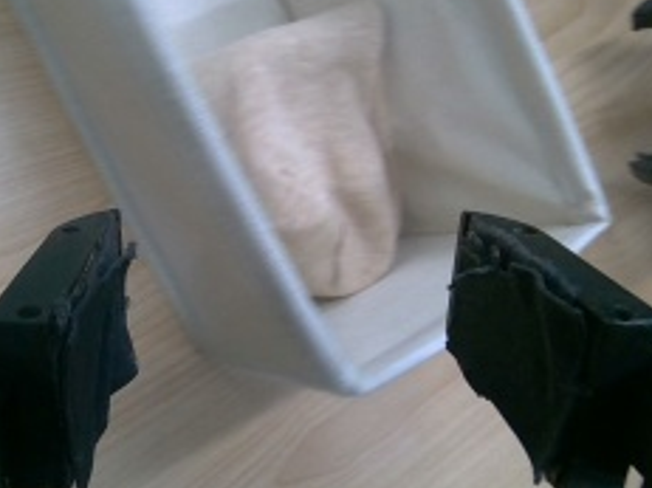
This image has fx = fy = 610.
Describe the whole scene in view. A pale, open-topped bin sits at an angle on a light wood-grain surface, with a soft beige cloth item lying inside it. Two black gripper fingers with worn, torn-looking coverings reach in from the left and right edges. The picture is somewhat blurry.
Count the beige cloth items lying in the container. There is one beige cloth item in the container.
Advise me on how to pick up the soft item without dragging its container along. Pinch a raised fold of the fabric between the fingers and lift it straight up, keeping clear of the container's walls.
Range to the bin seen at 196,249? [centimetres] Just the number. 17.9
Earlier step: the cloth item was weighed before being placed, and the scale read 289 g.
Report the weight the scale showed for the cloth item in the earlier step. The scale showed 289 g.
